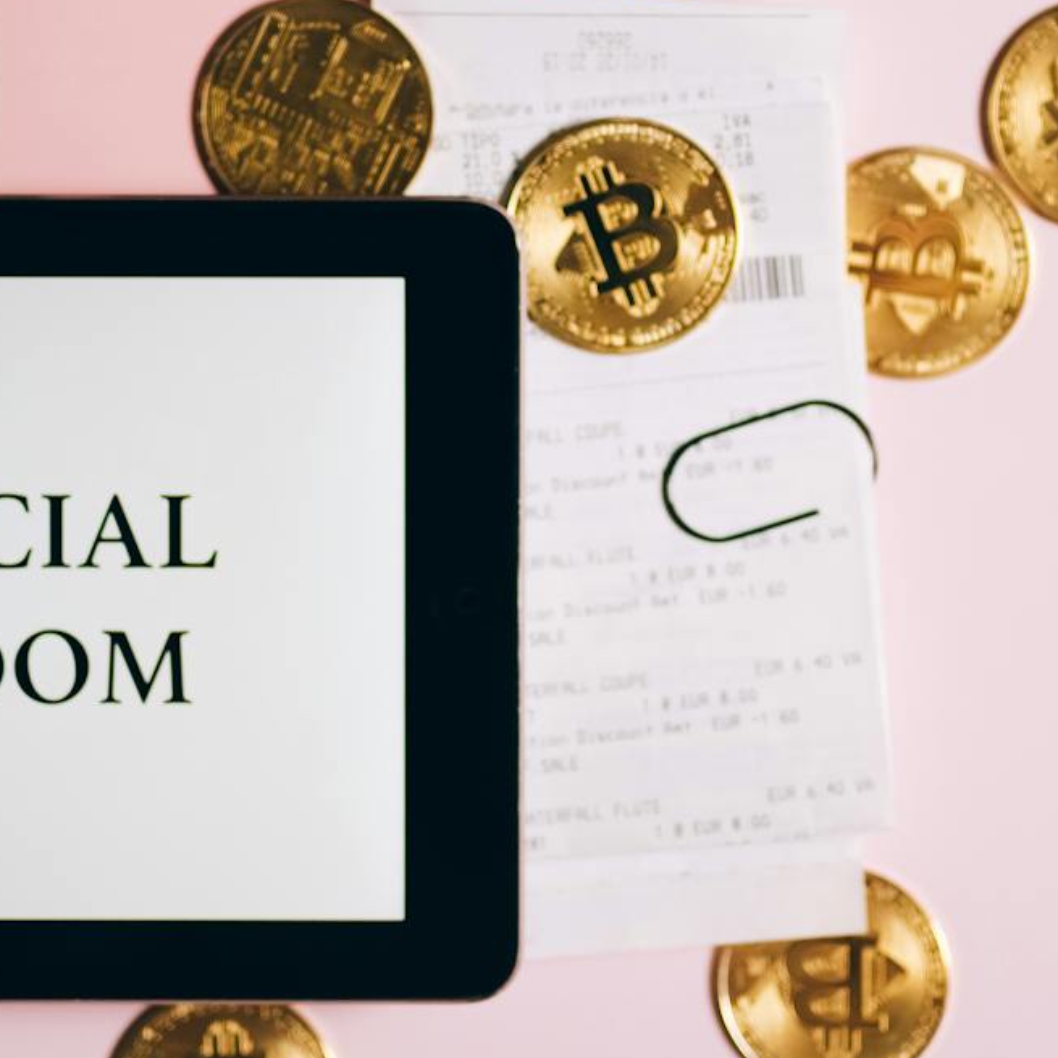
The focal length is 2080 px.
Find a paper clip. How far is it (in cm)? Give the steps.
Pixel: (743, 425)
Opposite edges: (663, 509), (864, 420)
Size in the image = √((864 − 663)² + (509 − 420)²) = 220 px
Real size ≈ 3.8 cm
Distance = focal length × real size ÷ size in the image = 2080 × 3.8 ÷ 220 = 35.9 cm
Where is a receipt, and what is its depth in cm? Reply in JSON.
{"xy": [672, 454], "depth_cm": 35.8}
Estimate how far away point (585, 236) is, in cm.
35.4
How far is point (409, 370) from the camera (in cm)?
34.6
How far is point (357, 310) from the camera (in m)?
0.346
